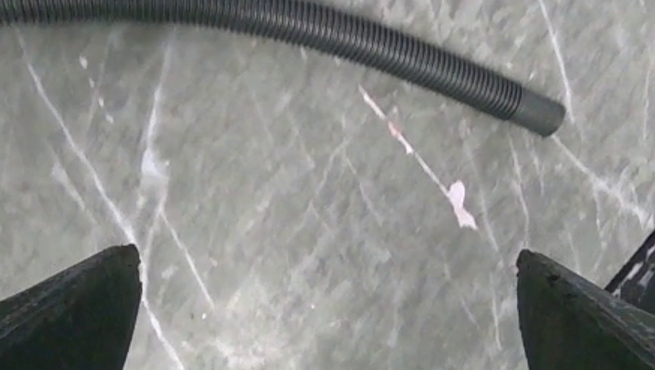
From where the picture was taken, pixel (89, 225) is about 329 mm away.
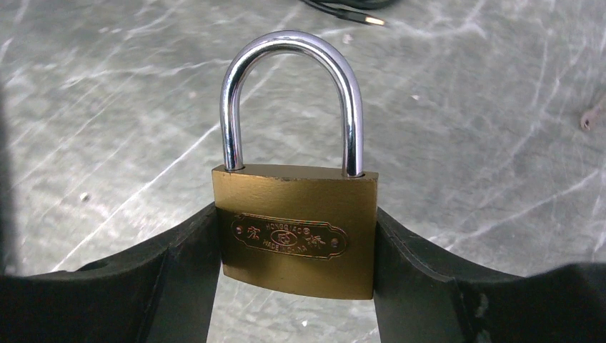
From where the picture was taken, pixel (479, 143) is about 268 mm away.
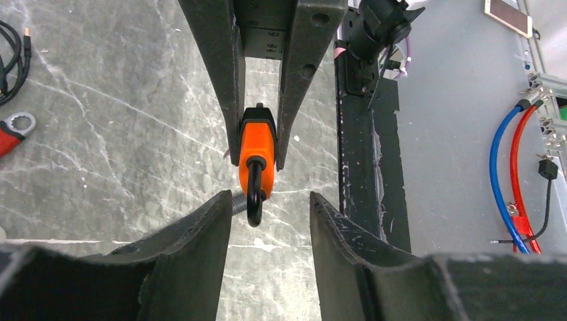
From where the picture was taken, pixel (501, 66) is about 676 mm away.
